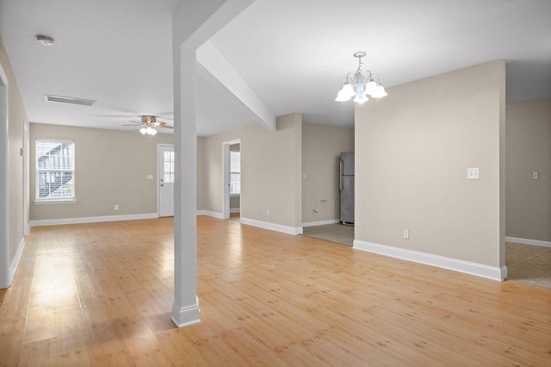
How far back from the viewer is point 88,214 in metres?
8.30

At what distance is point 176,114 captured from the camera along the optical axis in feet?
8.45

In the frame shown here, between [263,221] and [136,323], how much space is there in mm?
4983

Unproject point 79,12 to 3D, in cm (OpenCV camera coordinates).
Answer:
(-164, -143, 259)

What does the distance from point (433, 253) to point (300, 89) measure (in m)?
3.06

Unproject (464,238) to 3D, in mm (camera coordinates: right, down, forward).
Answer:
(2382, 689, 3893)

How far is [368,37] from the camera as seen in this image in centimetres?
308

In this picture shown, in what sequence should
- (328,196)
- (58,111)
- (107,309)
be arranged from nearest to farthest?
(107,309)
(58,111)
(328,196)

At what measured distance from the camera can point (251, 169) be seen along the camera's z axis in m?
7.89

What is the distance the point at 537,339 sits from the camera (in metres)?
2.29

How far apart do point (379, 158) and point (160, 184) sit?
6849 millimetres

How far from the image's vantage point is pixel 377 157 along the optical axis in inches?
192

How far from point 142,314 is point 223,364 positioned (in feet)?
3.65

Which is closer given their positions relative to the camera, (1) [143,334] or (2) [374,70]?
(1) [143,334]

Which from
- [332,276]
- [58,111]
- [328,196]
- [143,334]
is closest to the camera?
[143,334]

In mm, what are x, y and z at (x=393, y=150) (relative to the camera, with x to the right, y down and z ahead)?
(1782, -499, 4648)

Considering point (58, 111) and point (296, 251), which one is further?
point (58, 111)

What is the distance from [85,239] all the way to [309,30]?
5.76 m

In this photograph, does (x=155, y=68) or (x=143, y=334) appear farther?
(x=155, y=68)

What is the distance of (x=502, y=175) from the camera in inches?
144

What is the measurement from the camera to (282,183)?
22.6 feet

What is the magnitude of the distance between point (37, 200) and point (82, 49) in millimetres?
6024

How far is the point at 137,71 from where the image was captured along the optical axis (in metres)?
4.07
